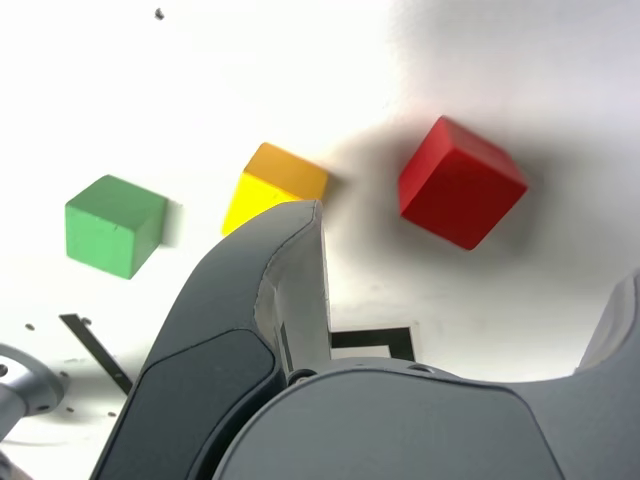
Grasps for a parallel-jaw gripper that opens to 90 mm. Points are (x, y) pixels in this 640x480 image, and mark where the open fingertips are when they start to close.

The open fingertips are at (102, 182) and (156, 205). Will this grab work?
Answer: No

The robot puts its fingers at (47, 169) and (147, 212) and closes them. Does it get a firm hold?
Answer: No

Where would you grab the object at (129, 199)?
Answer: [[65, 181], [185, 252]]

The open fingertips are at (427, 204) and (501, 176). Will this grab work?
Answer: No

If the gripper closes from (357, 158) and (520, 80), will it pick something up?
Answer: No

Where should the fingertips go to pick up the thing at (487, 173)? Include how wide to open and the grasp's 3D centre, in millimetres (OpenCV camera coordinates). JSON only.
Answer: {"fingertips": [[404, 228], [508, 103]], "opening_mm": 80, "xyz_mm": [68, -34, 197]}

